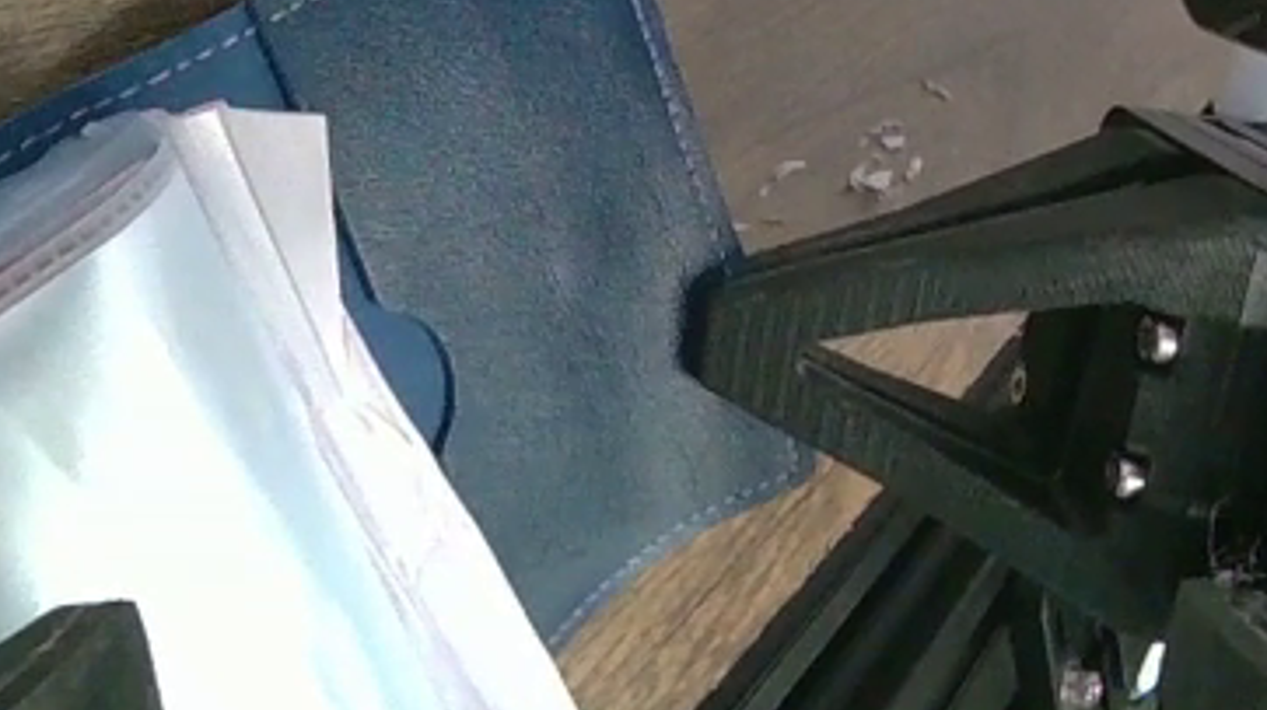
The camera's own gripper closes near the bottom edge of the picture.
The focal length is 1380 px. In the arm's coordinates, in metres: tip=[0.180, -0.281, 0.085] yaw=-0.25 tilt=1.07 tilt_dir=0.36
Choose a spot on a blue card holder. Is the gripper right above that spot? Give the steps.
Blue card holder: pixel (533, 201)
Going straight down, the gripper lands at: (176, 596)
Gap right in the image ≈ 0.061 m
Gap up in the image ≈ 0.040 m
Image right, in the arm's axes = (cos(yaw), sin(yaw)) = (cos(-0.25), sin(-0.25)) = (0.969, -0.247)
Image up, in the arm's axes = (-sin(yaw), cos(yaw)) = (0.247, 0.969)
Move = gap right × image right + gap up × image up = 0.061 × (0.969, -0.247) + 0.040 × (0.247, 0.969) = (0.069, 0.024) m
Target = tip + move = (0.180, -0.281) + (0.069, 0.024) = (0.249, -0.257) m
Length of the move = √(0.069² + 0.024²) = 0.073 m
Lined up (within 0.02 m)? 0.073 ≥ 0.02, so no
